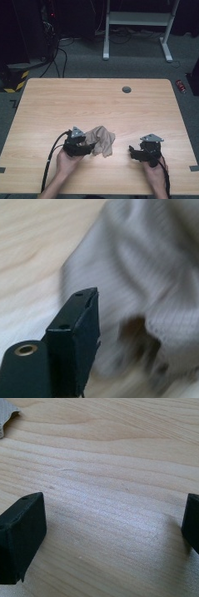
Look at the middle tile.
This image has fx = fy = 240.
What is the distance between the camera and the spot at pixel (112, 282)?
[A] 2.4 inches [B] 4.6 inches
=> B
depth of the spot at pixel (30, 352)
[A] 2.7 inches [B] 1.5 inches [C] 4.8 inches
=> A
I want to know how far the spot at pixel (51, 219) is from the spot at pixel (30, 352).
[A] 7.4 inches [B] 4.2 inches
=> B
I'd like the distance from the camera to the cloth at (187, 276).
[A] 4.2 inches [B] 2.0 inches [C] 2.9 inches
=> A
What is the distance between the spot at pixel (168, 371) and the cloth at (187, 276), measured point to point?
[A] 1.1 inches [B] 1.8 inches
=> B
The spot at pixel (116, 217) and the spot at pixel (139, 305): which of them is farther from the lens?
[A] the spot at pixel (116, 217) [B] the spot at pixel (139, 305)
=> A
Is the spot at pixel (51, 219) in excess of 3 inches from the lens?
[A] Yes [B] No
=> A
